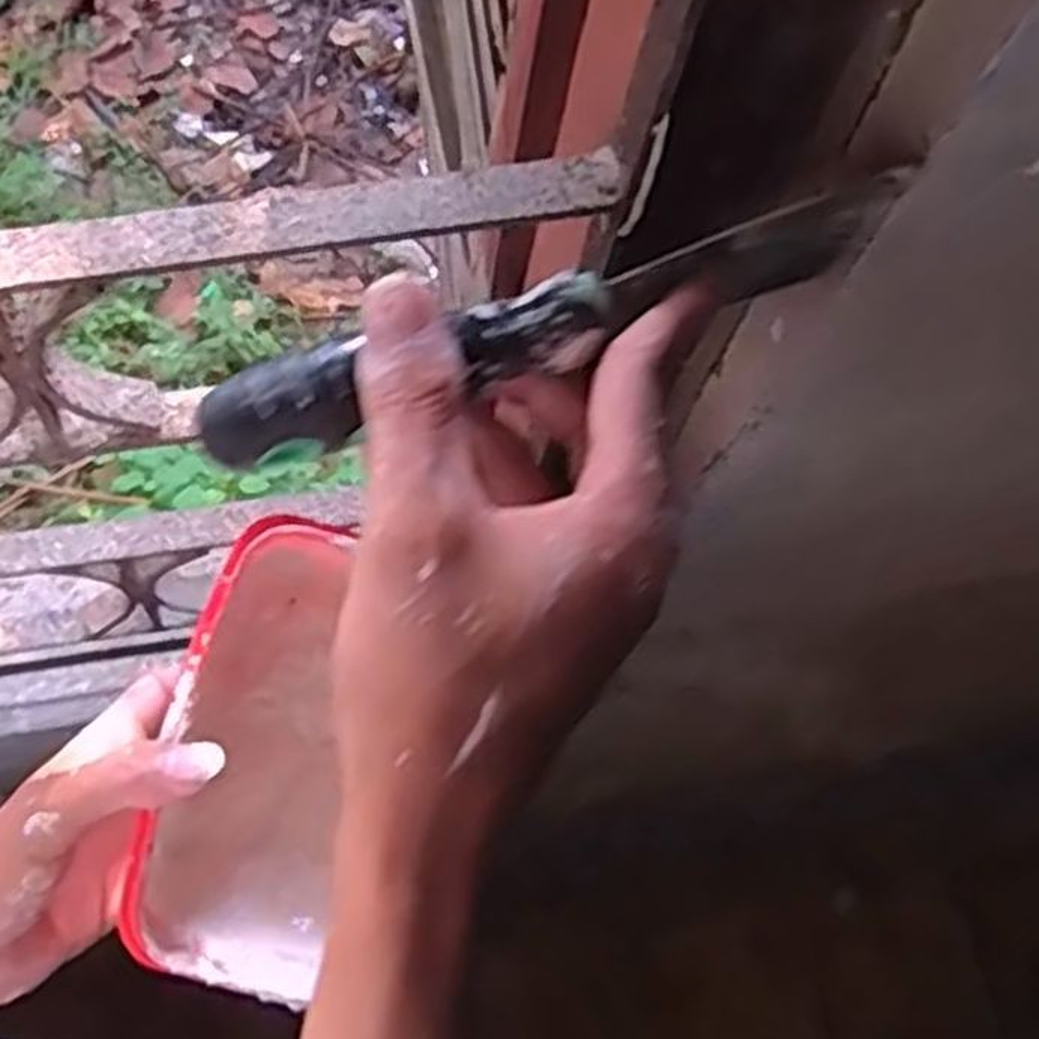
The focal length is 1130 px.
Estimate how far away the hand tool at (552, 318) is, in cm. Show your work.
Opposite edges: (196, 435), (874, 229)
True size across the line of sight ≈ 18.7 cm
Size in the image = √((874 - 196)² + (435 - 229)²) = 709 px
Distance = focal length × true size / size in the image = 1130 × 18.7 / 709 = 29.8 cm
